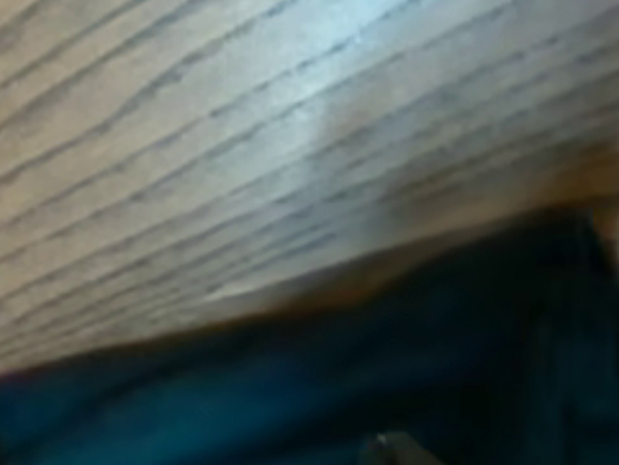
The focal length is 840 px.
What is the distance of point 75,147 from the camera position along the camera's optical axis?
0.189 meters

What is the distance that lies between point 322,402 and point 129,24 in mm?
90

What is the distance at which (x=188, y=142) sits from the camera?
0.596 feet

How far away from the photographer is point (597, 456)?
153 millimetres

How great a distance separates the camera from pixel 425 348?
0.169 metres

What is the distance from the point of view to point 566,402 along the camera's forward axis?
153 millimetres

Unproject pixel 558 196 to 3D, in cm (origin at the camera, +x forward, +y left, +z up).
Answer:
(16.8, -4.6, 0.7)

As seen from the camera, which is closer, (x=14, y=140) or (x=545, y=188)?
(x=545, y=188)

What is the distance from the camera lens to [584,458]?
0.153 m

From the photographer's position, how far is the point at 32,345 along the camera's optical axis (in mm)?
211

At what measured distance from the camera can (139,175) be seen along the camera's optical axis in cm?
18.7

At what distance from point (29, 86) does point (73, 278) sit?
49 millimetres

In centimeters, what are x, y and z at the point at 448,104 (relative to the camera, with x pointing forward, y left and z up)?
(16.6, -2.6, 2.5)

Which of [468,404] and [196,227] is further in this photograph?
[196,227]

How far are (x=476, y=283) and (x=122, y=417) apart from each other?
8.5 centimetres

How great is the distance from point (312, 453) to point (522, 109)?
83 millimetres

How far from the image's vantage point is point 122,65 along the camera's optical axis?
7.03 inches

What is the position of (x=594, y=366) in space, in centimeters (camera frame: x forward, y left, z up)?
(15.2, -4.7, -2.2)

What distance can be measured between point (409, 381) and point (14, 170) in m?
0.103

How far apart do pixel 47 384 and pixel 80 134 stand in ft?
0.220
